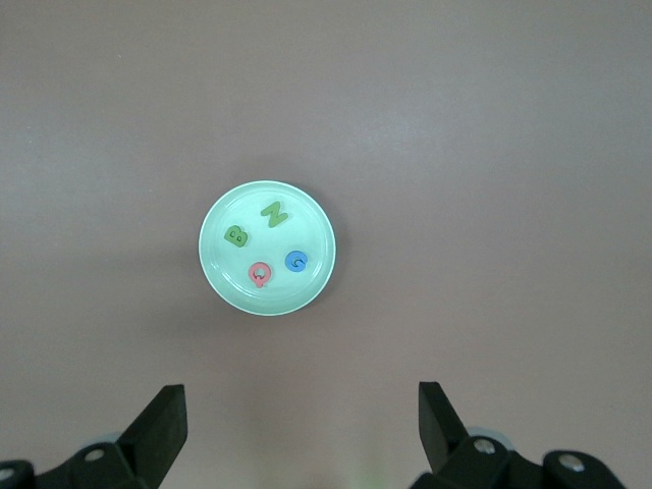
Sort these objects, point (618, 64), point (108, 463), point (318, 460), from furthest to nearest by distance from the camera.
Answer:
point (318, 460), point (618, 64), point (108, 463)

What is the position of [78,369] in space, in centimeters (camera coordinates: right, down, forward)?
(-40.3, 19.9, 63.1)

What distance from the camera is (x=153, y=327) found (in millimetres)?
617

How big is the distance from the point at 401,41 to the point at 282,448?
0.651 meters

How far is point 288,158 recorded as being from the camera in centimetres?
57.2

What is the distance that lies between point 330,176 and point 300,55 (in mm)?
173

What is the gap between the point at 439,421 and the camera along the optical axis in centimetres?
12.0

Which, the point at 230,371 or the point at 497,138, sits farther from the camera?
the point at 230,371

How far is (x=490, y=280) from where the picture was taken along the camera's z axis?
59.4 cm

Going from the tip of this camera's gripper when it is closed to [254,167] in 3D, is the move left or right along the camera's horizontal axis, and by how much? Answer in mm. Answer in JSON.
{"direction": "left", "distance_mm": 97}

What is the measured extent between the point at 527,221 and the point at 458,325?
0.186 meters

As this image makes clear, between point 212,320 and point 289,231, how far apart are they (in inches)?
7.34

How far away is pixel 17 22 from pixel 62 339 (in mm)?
468

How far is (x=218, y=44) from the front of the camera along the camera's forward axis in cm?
54.8

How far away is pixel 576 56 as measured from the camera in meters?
0.541

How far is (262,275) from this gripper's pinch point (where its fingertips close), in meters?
0.438

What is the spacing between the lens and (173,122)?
1.860 ft

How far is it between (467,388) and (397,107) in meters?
0.445

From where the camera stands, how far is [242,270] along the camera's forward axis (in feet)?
1.949

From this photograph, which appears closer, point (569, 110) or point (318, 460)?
point (569, 110)

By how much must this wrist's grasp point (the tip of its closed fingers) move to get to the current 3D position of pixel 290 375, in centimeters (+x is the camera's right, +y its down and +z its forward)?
(-4.9, 14.5, 46.1)

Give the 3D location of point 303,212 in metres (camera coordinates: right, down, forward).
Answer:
(-0.037, -0.049, 0.579)

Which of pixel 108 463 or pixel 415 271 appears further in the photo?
pixel 415 271

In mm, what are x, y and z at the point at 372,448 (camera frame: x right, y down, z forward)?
(72, 332, 642)

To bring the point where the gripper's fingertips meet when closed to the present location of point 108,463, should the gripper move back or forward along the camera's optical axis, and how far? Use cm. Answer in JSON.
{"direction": "back", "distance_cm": 6.4}

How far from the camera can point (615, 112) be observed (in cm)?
55.1

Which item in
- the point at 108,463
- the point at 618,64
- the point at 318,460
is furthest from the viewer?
the point at 318,460
